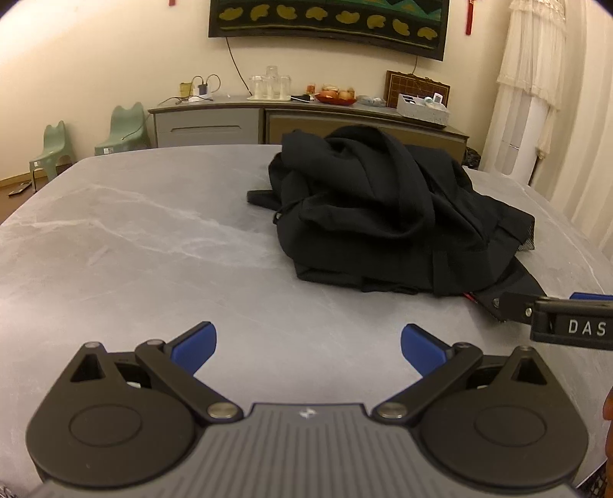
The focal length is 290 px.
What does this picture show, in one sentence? A gripper with blue-tipped fingers faces a rumpled piece of black clothing on a grey table in a room with a cabinet, small green chairs and white curtains.
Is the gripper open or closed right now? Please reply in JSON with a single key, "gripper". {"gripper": "open"}
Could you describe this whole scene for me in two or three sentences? A crumpled black garment lies on a large, smooth grey table, with a robot gripper reaching in from the bottom of the view. Behind the table is a low cabinet with glass jars, a red dish and other small items on it, below a dark decorated panel on the wall. Pale green plastic chairs stand on the left, and white curtains hang on the right.
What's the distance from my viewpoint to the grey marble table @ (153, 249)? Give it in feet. 1.0 ft from the camera.
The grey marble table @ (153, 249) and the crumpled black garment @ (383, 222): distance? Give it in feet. Around 0.8 ft, point to point.
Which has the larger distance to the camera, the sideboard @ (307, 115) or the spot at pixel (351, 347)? the sideboard @ (307, 115)
